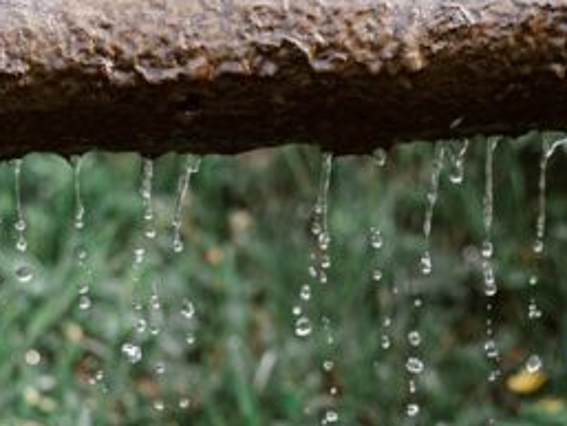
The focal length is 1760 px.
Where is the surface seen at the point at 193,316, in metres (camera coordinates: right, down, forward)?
(-0.18, 0.21, 3.59)

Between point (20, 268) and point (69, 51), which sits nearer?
point (69, 51)

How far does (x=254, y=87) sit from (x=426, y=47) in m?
0.21

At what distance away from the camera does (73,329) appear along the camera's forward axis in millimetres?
3478

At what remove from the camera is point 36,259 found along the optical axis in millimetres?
3718

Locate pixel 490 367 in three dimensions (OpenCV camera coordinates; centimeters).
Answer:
(43, 32, 363)

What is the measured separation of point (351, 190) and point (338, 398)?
49 cm

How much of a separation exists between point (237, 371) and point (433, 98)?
149 cm

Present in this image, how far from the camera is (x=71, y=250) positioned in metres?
3.66

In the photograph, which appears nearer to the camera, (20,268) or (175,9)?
(175,9)

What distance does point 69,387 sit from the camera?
3441 mm

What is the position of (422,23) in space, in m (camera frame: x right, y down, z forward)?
(0.17, -0.23, 2.10)

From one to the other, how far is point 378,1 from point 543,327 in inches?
66.4

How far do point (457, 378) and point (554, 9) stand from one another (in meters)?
1.63

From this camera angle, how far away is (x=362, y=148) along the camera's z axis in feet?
7.37

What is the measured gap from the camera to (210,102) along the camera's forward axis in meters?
2.13

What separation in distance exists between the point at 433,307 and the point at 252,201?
49 cm

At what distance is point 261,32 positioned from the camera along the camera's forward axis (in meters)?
2.09

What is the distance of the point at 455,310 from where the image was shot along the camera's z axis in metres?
3.74

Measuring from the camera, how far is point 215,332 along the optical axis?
3.70 meters
